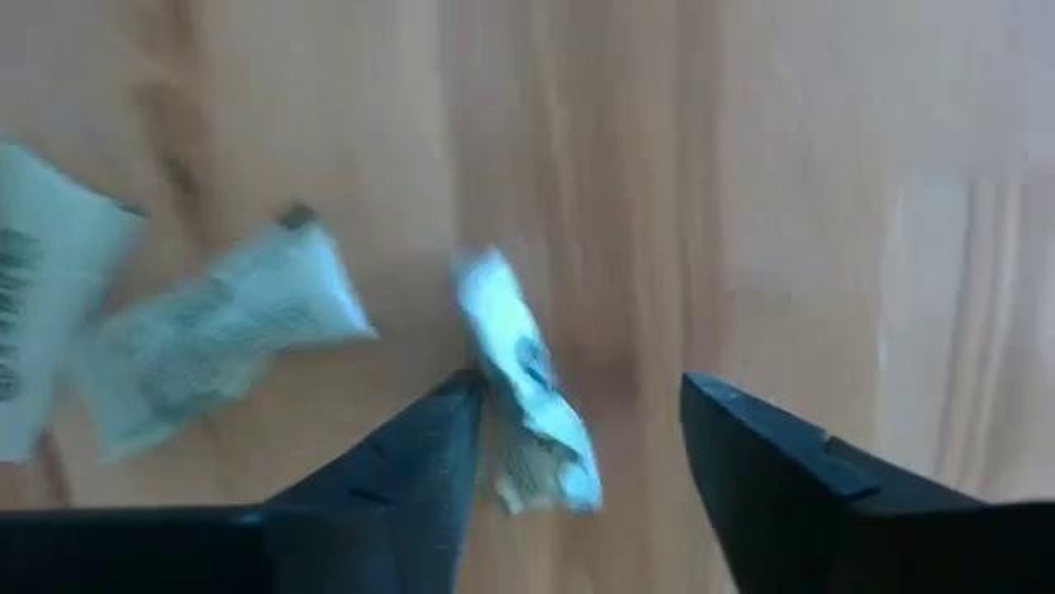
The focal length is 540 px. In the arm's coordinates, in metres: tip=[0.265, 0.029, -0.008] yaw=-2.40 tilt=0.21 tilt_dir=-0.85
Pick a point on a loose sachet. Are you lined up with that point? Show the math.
Loose sachet: pixel (525, 405)
Going straight down, the gripper lands at: (585, 384)
Offset right in the image ≈ -0.013 m
Offset up in the image ≈ 0.001 m
Image right, in the arm's axes = (cos(yaw), sin(yaw)) = (cos(-2.40), sin(-2.40)) = (-0.737, -0.675)
Image up, in the arm's axes = (-sin(yaw), cos(yaw)) = (0.675, -0.737)
Move = offset right × image right + offset up × image up = -0.013 × (-0.737, -0.675) + 0.001 × (0.675, -0.737) = (0.010, 0.008) m
Goal = tip + move = (0.265, 0.029) + (0.010, 0.008) = (0.275, 0.037) m
Length of the move = √(0.010² + 0.008²) = 0.013 m
Lined up (within 0.02 m)? 0.013 < 0.02, so yes
